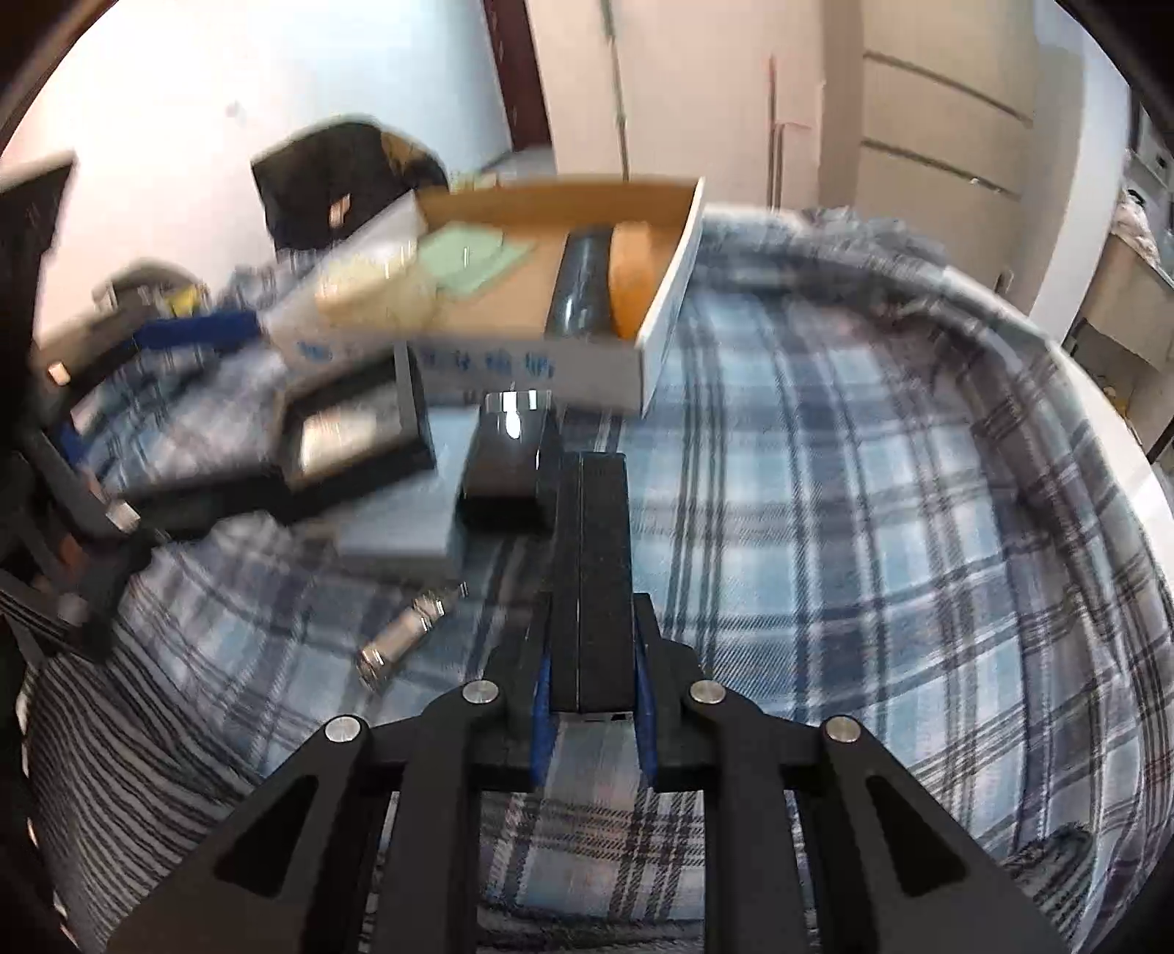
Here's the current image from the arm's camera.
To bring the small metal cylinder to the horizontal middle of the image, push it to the right.
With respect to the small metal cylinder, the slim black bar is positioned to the right in the frame.
